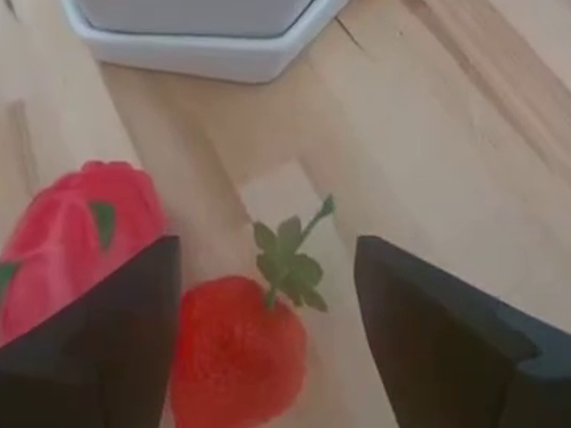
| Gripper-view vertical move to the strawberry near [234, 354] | down |
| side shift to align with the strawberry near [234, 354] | left by 1 centimetre |
